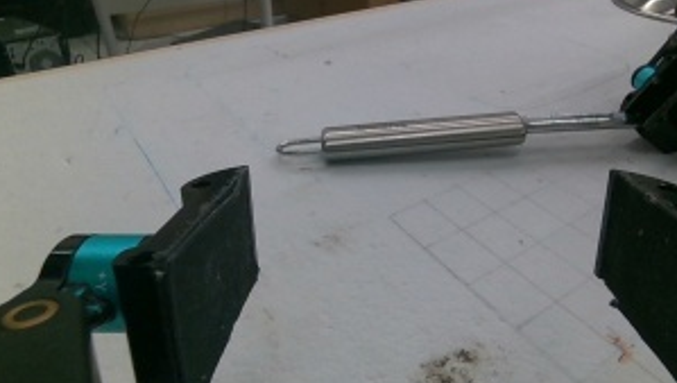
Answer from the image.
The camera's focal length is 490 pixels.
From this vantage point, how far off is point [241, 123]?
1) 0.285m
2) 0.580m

1

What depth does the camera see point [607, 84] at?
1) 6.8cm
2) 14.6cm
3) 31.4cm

3

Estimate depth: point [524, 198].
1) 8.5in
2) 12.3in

1

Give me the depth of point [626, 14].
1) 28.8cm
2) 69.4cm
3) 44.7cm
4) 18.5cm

3

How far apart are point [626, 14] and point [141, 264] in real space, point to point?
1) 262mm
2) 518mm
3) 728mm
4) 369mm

2

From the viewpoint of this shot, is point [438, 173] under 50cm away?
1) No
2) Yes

2

